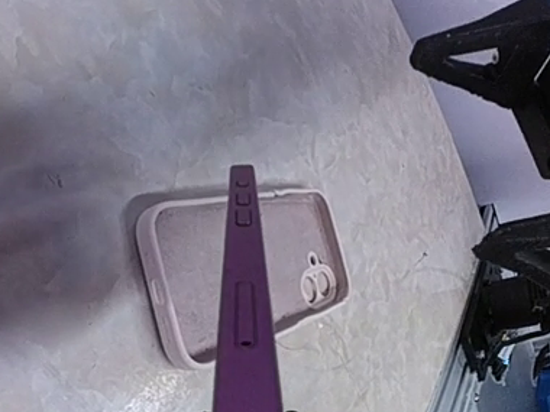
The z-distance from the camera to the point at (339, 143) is 15.2 inches.
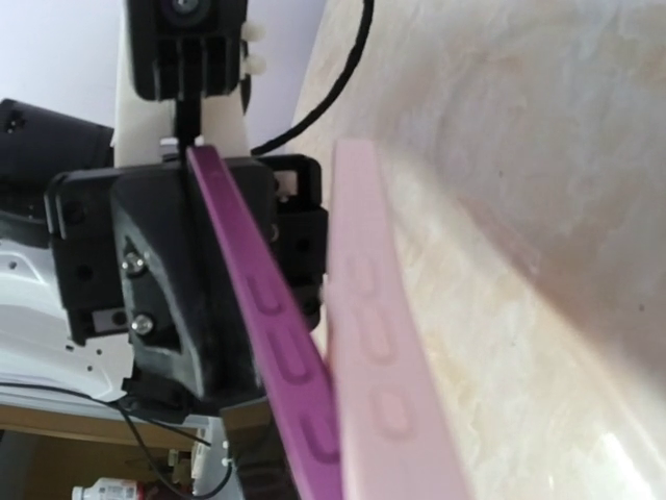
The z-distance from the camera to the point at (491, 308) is 7.9 inches.
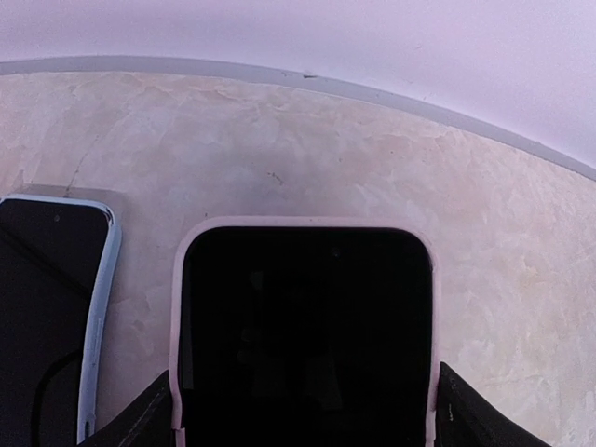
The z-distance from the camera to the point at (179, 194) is 5.7 inches.
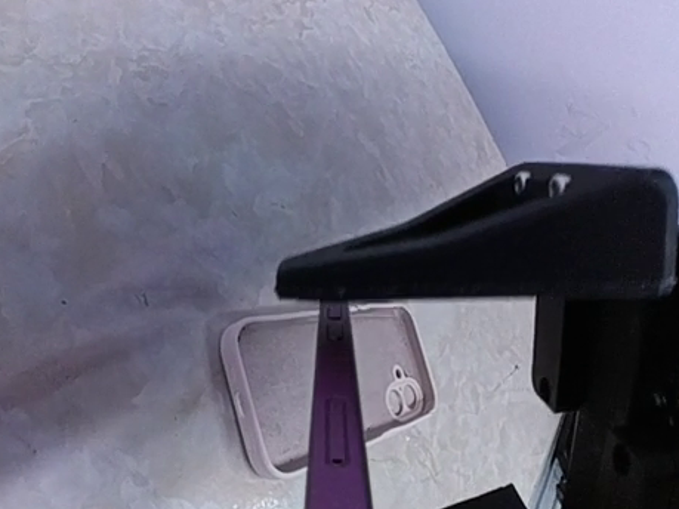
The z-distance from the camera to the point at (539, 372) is 5.7 inches.
